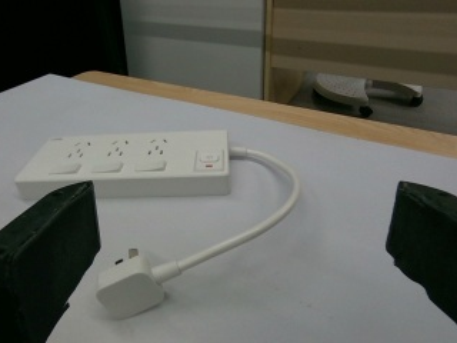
A time-of-flight sensor at the camera times light round trips. Which gives the shorter round trip: the power strip at (162, 163) or the plug at (130, 289)? the plug
Hit the plug at (130, 289) sideways toward the farthest side edge of the frame. Which way is that, left or right? right
If a sensor reports each object's distance from the lens in meters, which reading would be higher, the plug at (130, 289) or the power strip at (162, 163)? the power strip
